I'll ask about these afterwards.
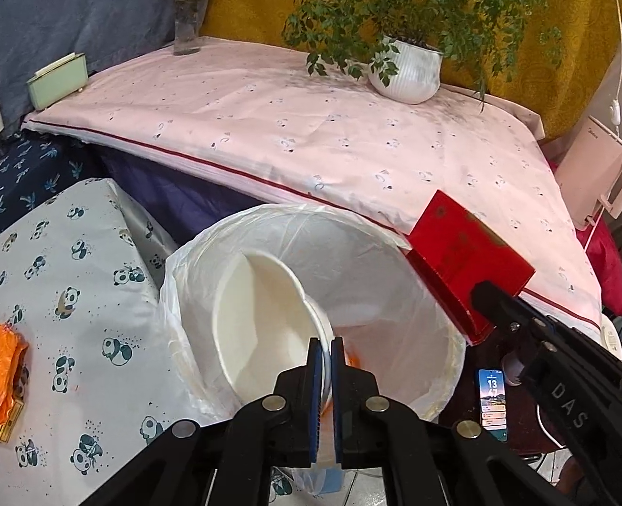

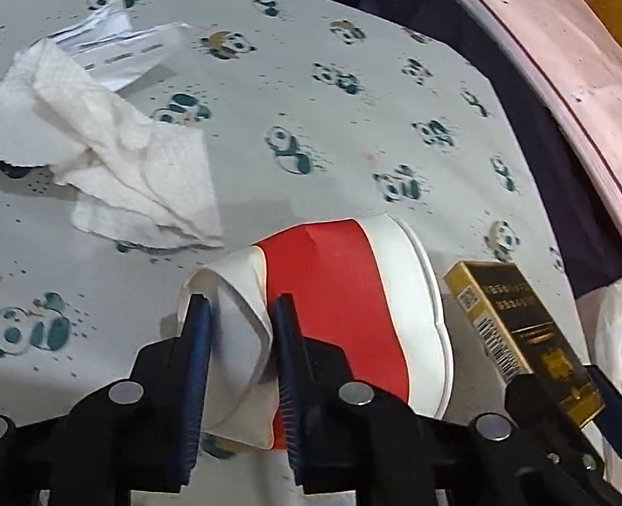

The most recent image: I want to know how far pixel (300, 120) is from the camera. 26.4 centimeters
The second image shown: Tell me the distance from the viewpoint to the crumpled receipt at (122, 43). 19.1 centimeters
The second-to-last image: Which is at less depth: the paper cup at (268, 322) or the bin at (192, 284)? the paper cup
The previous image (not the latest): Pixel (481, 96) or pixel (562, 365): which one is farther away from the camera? pixel (481, 96)
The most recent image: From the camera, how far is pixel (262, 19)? 29.7 centimeters
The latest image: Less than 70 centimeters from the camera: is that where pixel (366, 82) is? yep
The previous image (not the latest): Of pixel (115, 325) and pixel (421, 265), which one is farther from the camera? pixel (115, 325)
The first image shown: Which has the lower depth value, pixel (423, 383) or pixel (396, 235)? pixel (423, 383)
